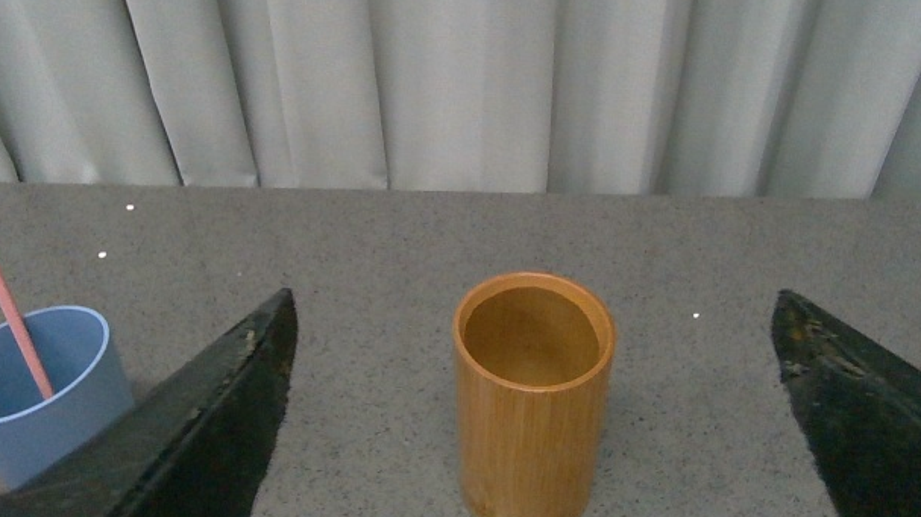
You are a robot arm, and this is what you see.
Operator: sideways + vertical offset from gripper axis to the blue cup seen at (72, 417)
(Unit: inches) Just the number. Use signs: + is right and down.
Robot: [-8.5, 7.7]
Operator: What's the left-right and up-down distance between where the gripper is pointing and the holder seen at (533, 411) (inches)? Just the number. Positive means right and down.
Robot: [0.8, 6.7]
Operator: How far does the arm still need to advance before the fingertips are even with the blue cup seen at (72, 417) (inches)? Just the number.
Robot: 5.0
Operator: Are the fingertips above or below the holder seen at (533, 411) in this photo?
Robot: above
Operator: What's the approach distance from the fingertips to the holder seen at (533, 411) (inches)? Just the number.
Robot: 4.4
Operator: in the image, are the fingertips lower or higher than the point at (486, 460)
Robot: higher
